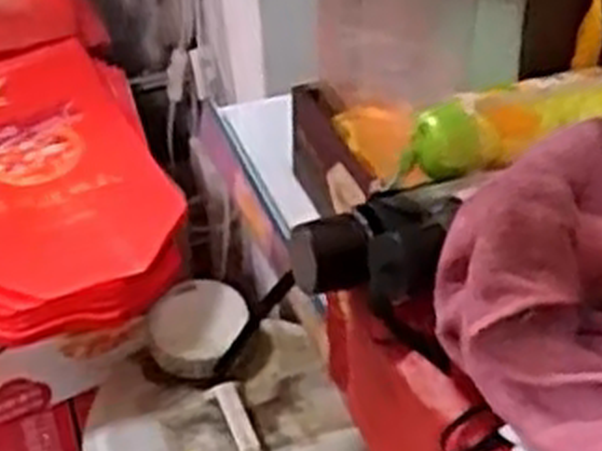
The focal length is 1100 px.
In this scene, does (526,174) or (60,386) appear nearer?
(526,174)

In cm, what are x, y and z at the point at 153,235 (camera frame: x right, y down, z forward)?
(-14.0, 0.9, 105.4)

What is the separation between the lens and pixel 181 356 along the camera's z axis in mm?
1028

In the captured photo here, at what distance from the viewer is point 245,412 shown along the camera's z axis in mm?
1018

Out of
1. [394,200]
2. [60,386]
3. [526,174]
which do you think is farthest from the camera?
[60,386]

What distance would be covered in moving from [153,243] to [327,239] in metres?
0.533

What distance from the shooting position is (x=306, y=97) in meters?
0.864

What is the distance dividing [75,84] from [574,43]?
2.631 feet

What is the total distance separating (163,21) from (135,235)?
18.95 inches

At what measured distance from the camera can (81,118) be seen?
1.230m

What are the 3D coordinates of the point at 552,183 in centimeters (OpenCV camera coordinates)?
(10.1, -1.7, 44.2)

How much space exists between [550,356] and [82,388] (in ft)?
2.741

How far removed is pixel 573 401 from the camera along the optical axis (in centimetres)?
43.1

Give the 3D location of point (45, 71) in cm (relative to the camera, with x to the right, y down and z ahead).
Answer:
(-30.6, -18.4, 130.7)

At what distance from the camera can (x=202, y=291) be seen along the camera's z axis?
1.074 metres

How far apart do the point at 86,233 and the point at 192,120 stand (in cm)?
33.8

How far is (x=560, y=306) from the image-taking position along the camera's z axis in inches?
17.44

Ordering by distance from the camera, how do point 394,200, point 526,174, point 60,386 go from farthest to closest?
point 60,386 → point 394,200 → point 526,174

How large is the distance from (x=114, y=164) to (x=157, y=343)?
0.210 m

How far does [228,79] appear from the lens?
1.300 metres

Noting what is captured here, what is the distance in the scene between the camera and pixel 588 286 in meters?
0.459

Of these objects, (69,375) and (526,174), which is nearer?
(526,174)
